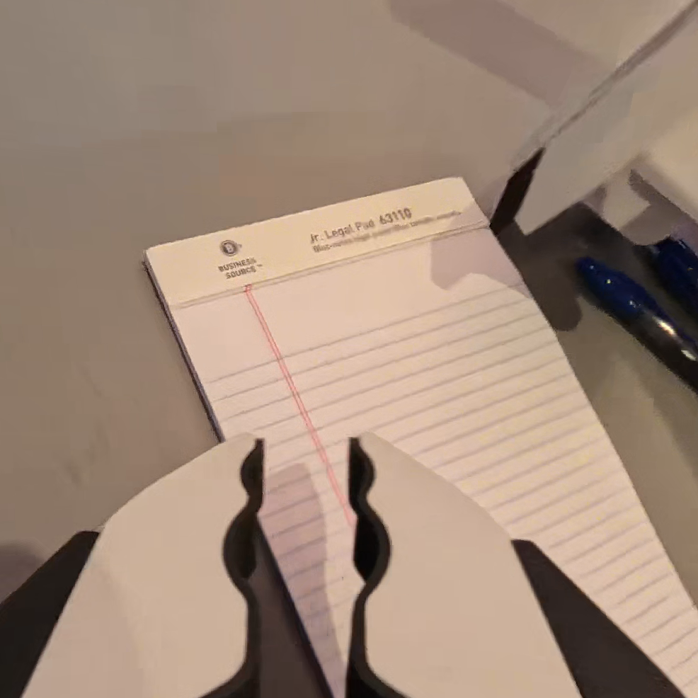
**Question:** Give the depth of the surface at (119, 338) relative to the camera. (in inches) Reply in plain English.
**Answer:** Its depth is about 7.0 in.

**Question:** In three-dimensional space, how far apart are the surface at (510, 550) and the surface at (119, 338) (inches)? Reply in plain English.
**Answer:** The distance is about 5.4 in.

**Question:** the surface at (510, 550) vs the surface at (599, 259), which is further away
Reply in plain English.
**Answer:** The surface at (599, 259), by depth.

**Question:** What is the depth value of the surface at (483, 253) (inches)? Reply in plain English.
**Answer:** That's 9.3 in.

**Question:** Let me know whether the surface at (427, 335) is farther from the camera than 10 in. Reply YES or NO.
**Answer:** NO

